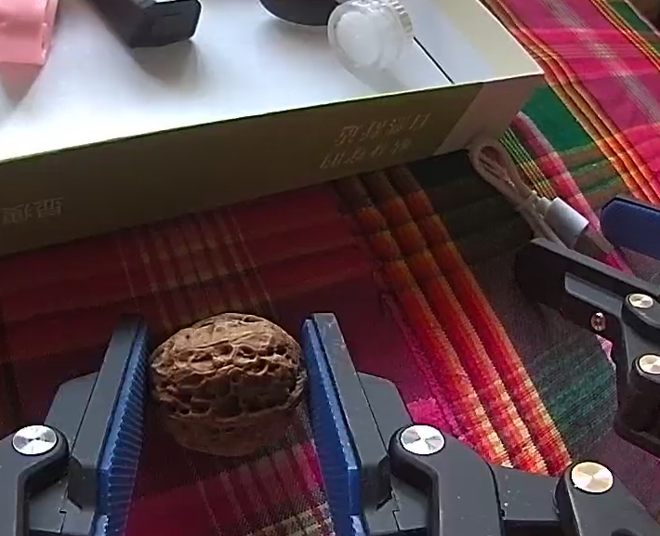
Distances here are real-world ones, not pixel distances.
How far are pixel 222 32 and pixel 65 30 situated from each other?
56mm

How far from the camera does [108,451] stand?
0.258ft

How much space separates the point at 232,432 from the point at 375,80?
142 millimetres

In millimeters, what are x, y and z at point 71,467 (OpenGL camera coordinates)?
(-36, -31, -74)

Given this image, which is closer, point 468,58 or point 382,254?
point 382,254

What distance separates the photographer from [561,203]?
18.9 cm

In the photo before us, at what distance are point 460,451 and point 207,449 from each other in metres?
0.05

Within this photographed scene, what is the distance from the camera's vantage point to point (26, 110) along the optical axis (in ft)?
0.47

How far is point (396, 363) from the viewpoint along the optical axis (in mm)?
148

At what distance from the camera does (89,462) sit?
7.4cm

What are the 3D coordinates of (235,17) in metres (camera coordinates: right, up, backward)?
(-0.033, 0.093, -0.197)

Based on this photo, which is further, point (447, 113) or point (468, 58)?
point (468, 58)

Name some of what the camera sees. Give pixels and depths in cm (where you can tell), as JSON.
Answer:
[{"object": "brown walnut", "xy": [228, 386], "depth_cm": 10.4}, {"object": "green-and-white box", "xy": [133, 205], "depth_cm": 12.9}, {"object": "clear jar", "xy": [370, 33]}, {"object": "pink case", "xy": [23, 3], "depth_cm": 13.7}]

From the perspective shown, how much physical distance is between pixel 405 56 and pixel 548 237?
90mm

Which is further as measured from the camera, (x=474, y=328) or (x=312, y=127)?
(x=474, y=328)

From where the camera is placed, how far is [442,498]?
75 mm

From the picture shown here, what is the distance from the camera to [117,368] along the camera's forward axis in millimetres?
98

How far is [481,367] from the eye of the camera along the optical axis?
156 millimetres
